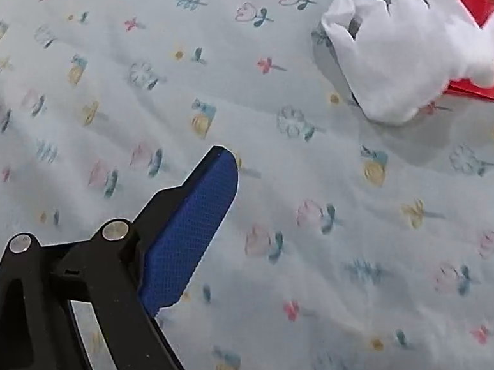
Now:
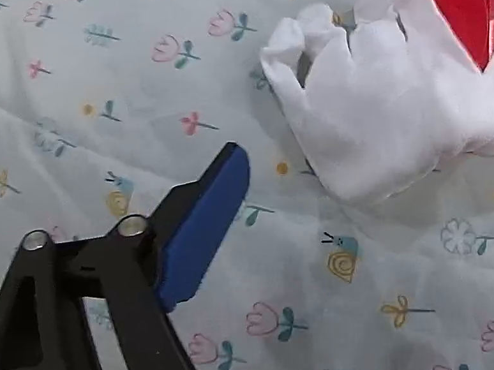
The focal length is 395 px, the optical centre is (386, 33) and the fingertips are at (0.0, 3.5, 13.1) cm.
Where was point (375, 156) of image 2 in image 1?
[403, 93]
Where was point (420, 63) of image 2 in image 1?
[440, 27]
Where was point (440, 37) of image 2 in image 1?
[455, 9]
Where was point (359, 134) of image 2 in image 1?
[393, 75]
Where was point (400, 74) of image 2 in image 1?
[425, 35]
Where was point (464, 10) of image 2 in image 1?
out of view
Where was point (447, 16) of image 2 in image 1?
out of view
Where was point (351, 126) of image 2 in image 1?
[388, 69]
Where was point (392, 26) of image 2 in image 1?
[420, 1]
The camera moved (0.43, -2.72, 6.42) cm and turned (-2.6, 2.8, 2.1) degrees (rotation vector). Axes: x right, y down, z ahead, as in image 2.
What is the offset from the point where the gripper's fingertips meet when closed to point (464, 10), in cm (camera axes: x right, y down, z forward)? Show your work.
Match in image 1: out of view, so can't triangulate
Depth by eye ≈ 17.1 cm
Right of the camera = (x − centre x) × depth / focal length = (464 − 386) × 17.1 / 395 = 3.4 cm
Down from the camera = (y − centre y) × depth / focal length = (10 − 33) × 17.1 / 395 = -1.0 cm
Offset = (right, down, depth) − fingertips = (3.4, -1.0, 17.1) − (0.0, 3.5, 13.1) = (3.4, -4.5, 4.0) cm
Is that point where the fingertips would close? no
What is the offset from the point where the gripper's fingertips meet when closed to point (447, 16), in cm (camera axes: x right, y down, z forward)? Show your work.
Match in image 1: out of view, so can't triangulate
Depth by eye ≈ 17.4 cm
Right of the camera = (x − centre x) × depth / focal length = (447 − 386) × 17.4 / 395 = 2.7 cm
Down from the camera = (y − centre y) × depth / focal length = (16 − 33) × 17.4 / 395 = -0.7 cm
Offset = (right, down, depth) − fingertips = (2.7, -0.7, 17.4) − (0.0, 3.5, 13.1) = (2.7, -4.2, 4.3) cm
Is that point where the fingertips would close? no
